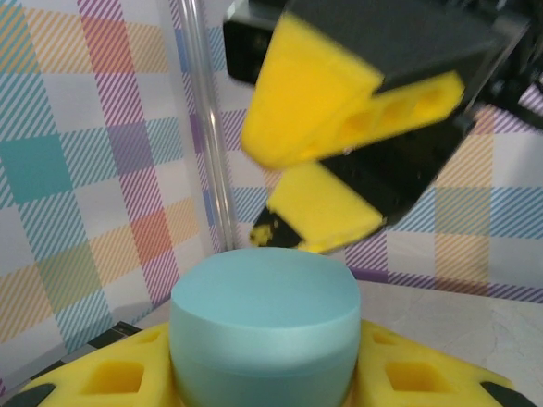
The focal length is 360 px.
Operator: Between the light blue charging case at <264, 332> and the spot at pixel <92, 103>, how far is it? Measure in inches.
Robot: Somewhere around 25.4 inches.
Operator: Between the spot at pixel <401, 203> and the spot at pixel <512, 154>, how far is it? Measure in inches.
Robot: Somewhere around 20.5 inches.
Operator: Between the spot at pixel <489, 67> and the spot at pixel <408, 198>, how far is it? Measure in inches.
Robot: Somewhere around 3.4 inches.
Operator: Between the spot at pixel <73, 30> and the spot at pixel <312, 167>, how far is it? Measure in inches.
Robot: Somewhere around 22.3 inches.
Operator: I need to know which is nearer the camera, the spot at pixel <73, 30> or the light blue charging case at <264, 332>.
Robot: Closer: the light blue charging case at <264, 332>
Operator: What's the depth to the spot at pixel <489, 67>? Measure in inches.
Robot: About 3.9 inches.
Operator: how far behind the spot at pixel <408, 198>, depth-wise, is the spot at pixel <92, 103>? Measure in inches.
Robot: Around 16.5 inches deeper.
